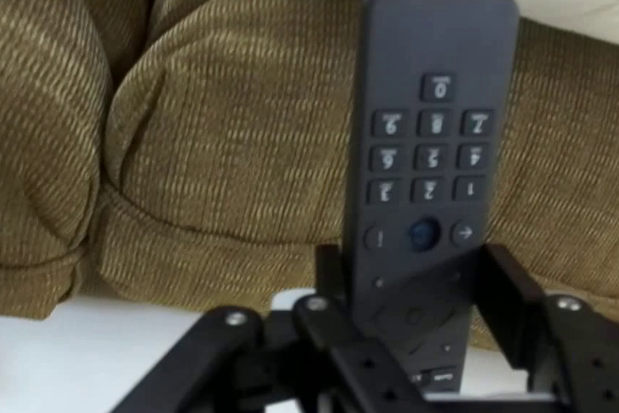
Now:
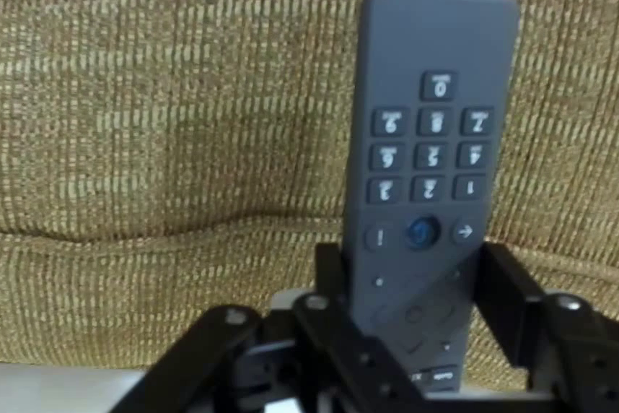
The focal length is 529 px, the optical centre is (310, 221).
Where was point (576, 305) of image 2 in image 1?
on the gripper
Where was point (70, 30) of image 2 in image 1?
[279, 115]
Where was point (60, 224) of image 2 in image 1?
[245, 231]
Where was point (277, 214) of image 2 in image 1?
hidden
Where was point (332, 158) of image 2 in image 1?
hidden
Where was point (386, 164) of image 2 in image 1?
moved
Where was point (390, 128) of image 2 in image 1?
moved
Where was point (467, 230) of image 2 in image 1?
moved
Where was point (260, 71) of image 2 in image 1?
hidden
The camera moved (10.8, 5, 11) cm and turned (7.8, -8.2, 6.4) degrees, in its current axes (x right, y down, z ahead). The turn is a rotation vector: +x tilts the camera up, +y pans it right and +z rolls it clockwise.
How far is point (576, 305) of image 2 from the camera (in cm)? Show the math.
Same point in image 1: it moves with the camera, so can't triangulate
Depth by eye ~ 12.4 cm
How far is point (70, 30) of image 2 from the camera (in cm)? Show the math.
Same point in image 1: (279, 115)
Lens distortion: small
Corrected for the turn = (279, 115) rotated by (-7.8, 8.2, -6.4) degrees = (347, 188)
Shift in x = 347 - 70 = 277 px
Pixels from centre = 347 - 310 = 37 px
Depth = (focal length * move right - pixels from centre * move ahead) / shift = (529 * 10.8 - 37 * 11) / 277 = (5713.2 - 407) / 277 = 5306.2 / 277 = 19.2 cm
